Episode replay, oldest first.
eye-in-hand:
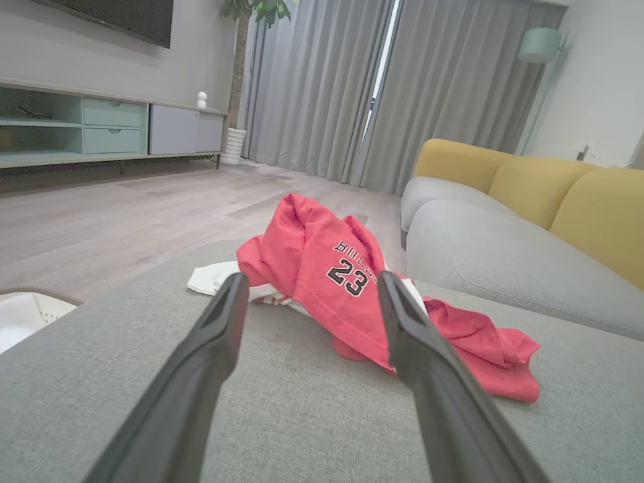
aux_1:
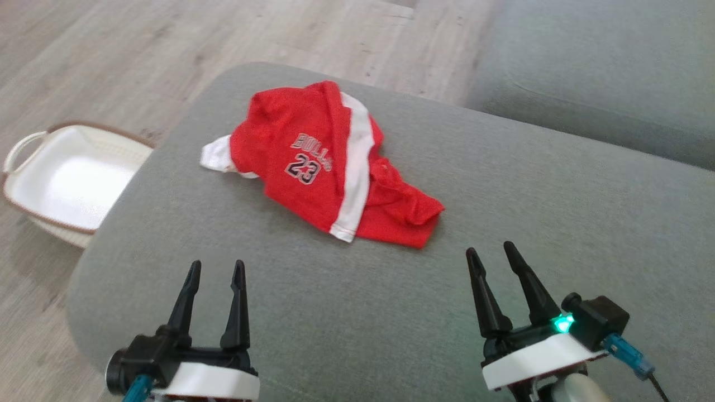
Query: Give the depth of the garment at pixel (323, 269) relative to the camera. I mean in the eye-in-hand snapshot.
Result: 30 centimetres or so.
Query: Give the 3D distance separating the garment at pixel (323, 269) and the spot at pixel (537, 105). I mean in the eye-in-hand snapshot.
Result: ~365 centimetres
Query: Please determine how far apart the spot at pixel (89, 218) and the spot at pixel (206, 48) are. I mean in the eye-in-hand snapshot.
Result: It's about 219 centimetres.
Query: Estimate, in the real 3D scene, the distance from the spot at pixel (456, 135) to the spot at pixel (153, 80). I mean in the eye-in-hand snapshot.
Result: About 280 centimetres.
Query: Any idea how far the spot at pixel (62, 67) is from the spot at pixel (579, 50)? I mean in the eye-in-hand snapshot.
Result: Somewhere around 350 centimetres.
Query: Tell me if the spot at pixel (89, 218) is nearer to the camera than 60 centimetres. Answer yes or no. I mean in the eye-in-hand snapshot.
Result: No
